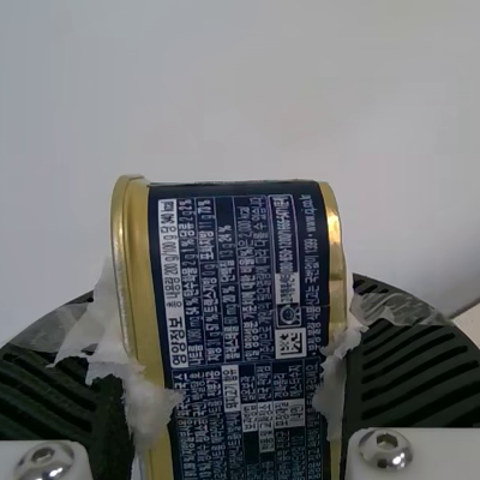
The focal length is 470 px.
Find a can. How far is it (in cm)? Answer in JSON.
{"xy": [231, 282], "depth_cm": 9.8}
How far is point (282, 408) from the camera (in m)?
0.104
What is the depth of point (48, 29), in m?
0.265
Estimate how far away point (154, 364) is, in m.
0.098
